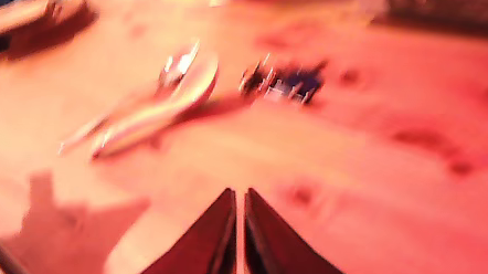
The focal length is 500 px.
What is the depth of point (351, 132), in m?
0.401
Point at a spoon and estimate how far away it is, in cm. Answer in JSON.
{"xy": [195, 87], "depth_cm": 48.9}
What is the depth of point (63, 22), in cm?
83.1
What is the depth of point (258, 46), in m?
0.577
